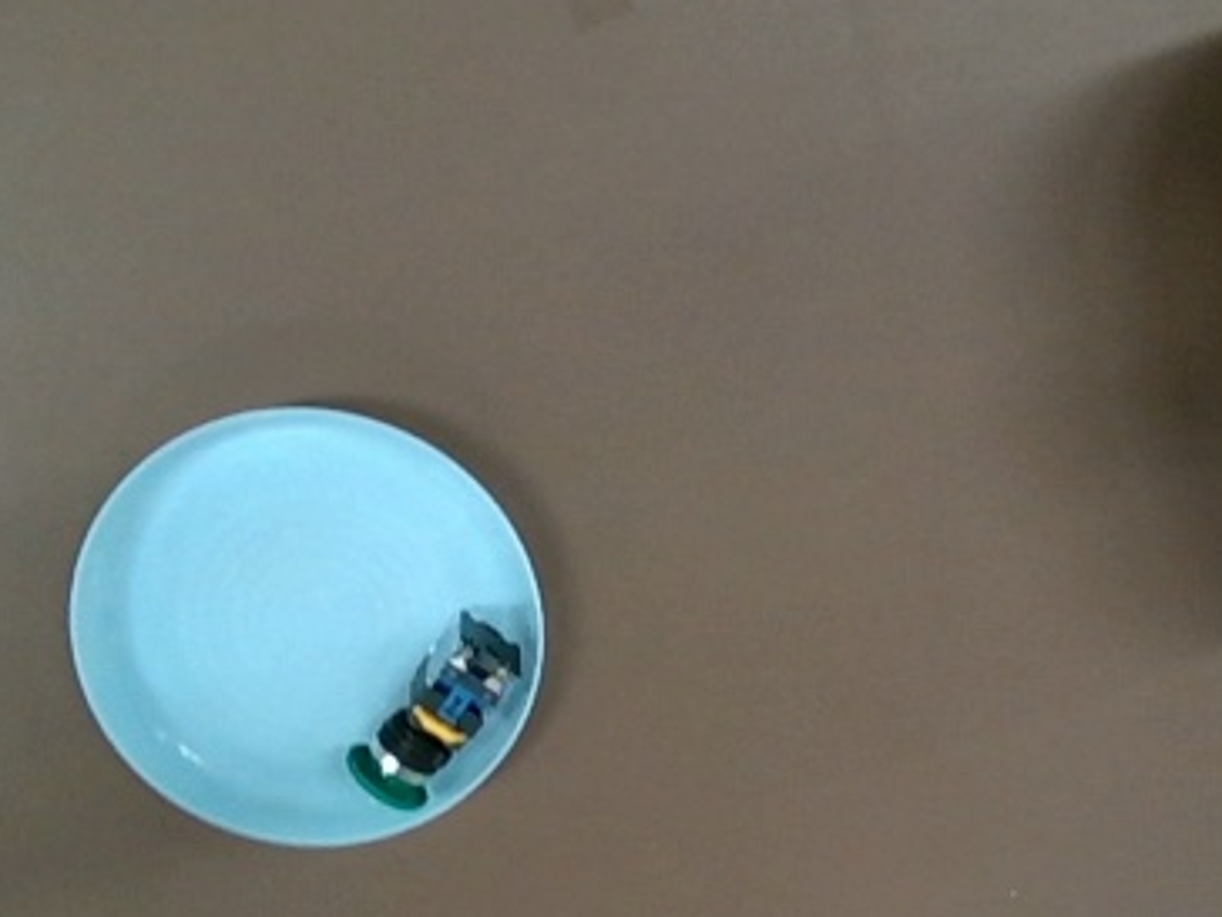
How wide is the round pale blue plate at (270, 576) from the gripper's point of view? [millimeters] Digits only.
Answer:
186
